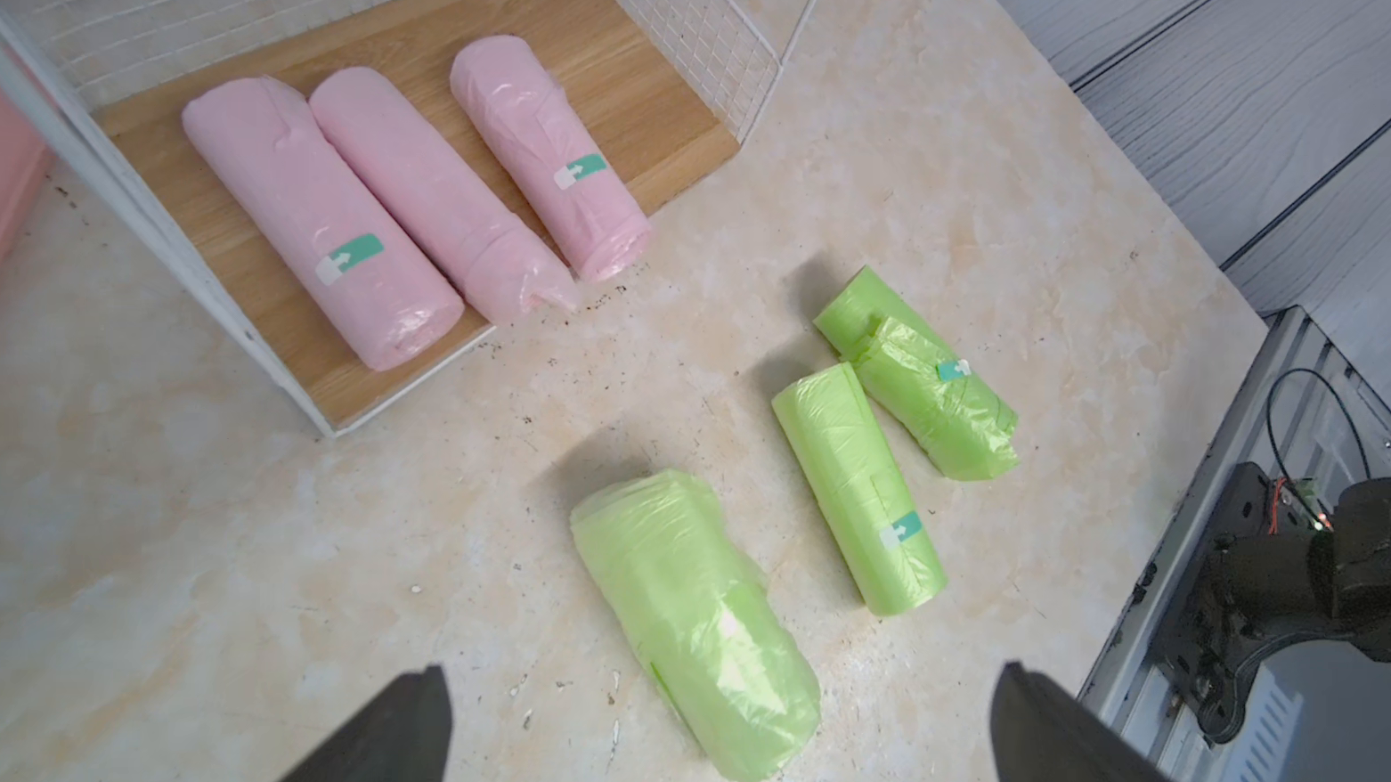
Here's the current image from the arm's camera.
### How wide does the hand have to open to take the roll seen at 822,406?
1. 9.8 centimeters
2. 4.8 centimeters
2.

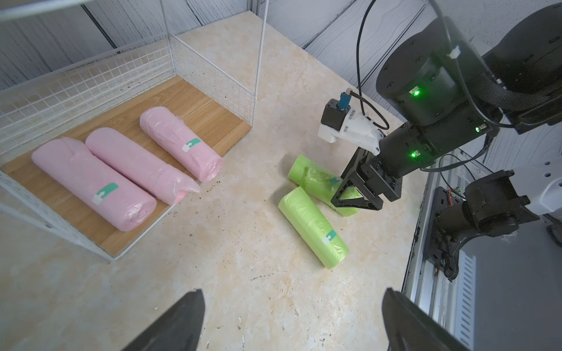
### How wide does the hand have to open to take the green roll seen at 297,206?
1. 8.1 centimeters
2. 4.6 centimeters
2.

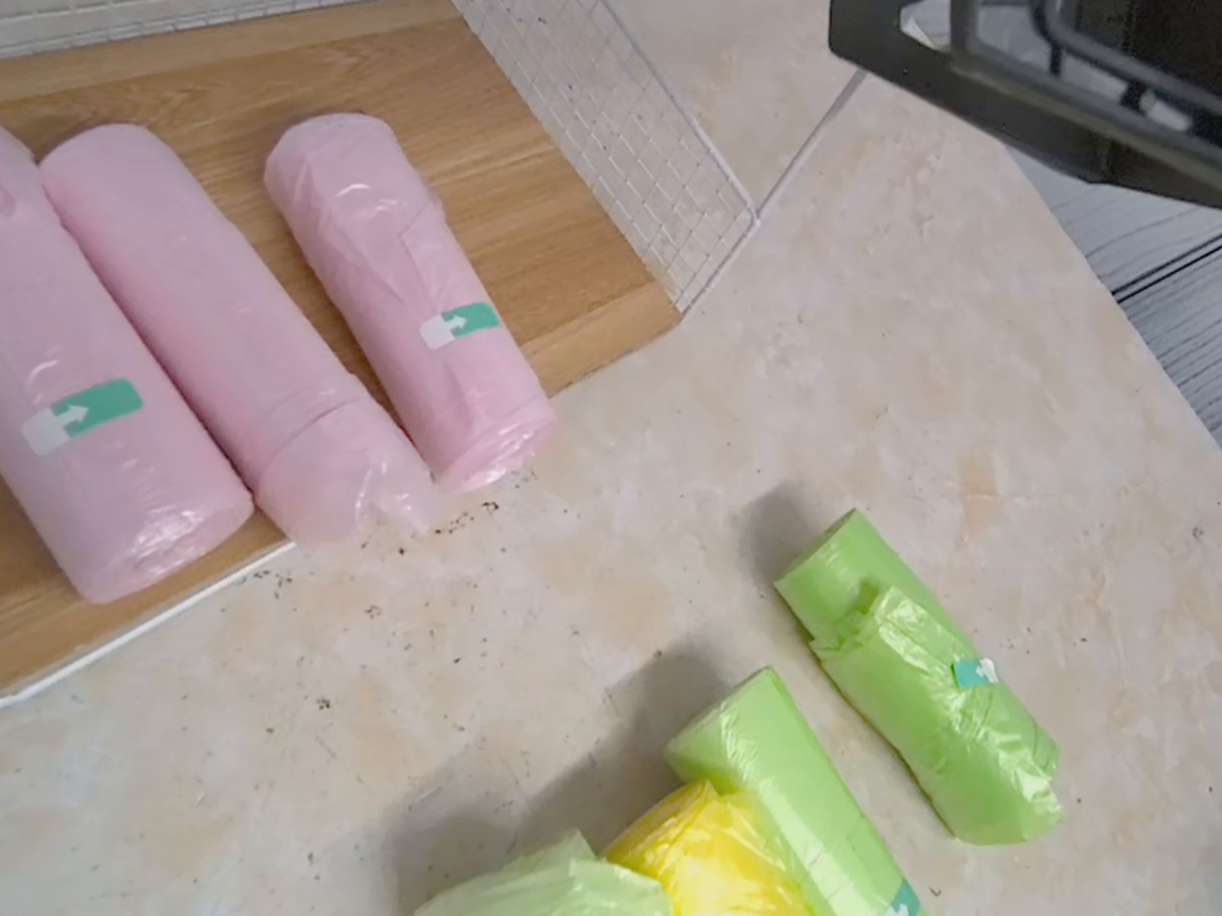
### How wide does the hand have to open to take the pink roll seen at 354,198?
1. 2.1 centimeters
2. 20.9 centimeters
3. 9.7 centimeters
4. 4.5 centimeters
4.

